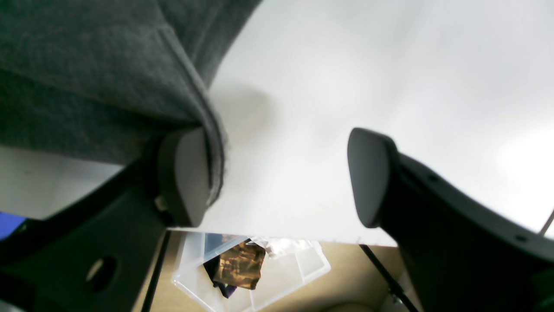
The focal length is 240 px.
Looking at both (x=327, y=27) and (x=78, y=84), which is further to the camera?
(x=327, y=27)

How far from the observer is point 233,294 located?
3.232 feet

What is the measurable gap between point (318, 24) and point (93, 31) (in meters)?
0.112

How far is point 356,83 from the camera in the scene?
0.161 m

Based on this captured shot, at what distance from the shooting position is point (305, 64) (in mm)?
149

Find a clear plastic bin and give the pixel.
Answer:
[259,273]

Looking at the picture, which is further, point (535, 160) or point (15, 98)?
point (535, 160)

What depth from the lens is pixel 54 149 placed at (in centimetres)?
11.1

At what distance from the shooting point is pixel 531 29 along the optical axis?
0.171m

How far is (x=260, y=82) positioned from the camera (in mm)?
147

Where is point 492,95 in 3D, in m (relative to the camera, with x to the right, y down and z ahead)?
(0.174, -0.049, 0.189)

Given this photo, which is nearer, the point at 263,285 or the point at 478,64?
the point at 478,64

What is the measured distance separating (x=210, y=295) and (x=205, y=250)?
0.803 feet

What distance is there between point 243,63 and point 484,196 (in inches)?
10.63

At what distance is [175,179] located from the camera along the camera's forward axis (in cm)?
7.3

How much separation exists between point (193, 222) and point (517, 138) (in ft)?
0.939

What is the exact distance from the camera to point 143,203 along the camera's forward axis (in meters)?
0.073

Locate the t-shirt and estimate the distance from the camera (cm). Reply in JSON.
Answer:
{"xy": [86, 73], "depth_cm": 9.7}

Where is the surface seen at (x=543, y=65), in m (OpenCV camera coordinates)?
(0.215, -0.073, 0.186)
